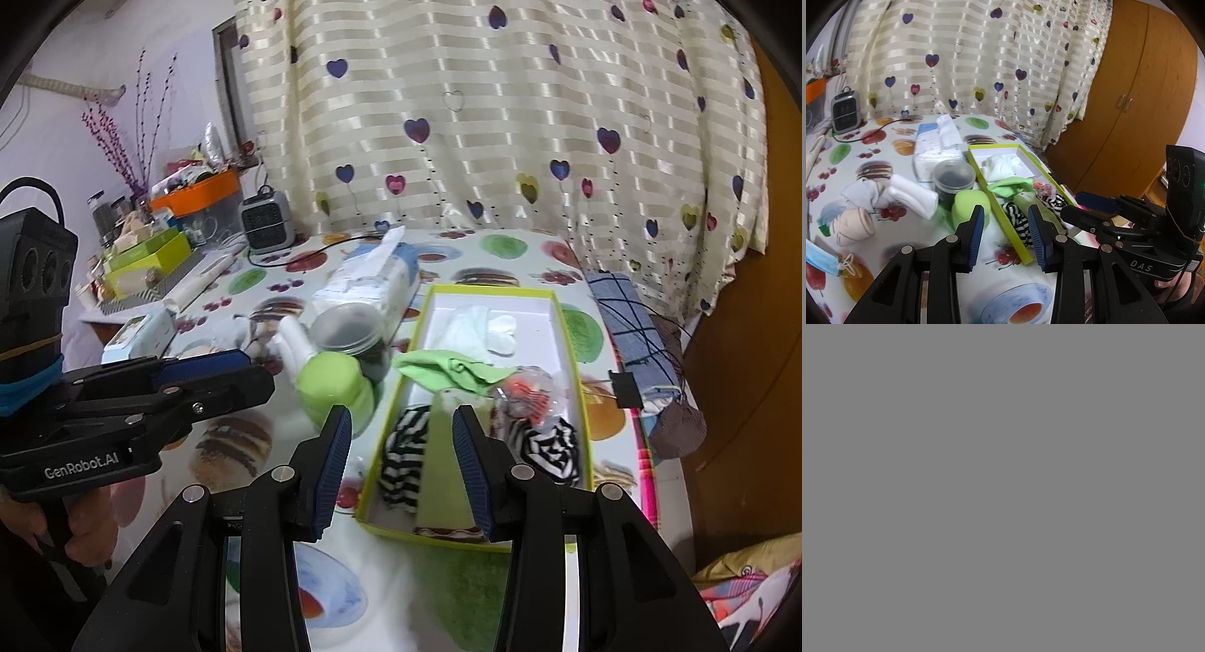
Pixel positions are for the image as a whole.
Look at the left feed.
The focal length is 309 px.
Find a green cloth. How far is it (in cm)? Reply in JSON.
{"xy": [451, 369], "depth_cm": 23.1}
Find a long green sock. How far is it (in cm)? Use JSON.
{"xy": [444, 476], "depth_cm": 18.1}
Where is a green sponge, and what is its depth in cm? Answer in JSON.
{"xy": [332, 383], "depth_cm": 22.7}
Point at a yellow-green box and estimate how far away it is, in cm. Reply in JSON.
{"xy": [573, 374], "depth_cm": 24.0}
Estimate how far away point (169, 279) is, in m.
0.61
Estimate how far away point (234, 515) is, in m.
0.06
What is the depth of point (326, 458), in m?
0.09
